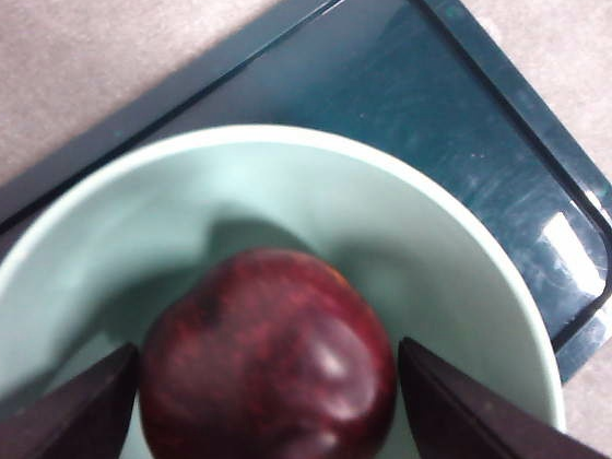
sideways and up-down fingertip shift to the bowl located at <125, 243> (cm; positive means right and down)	-4, -2
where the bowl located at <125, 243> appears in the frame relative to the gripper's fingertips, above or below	above
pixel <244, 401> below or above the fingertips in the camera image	below
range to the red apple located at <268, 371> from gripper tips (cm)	3
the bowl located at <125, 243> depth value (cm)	13
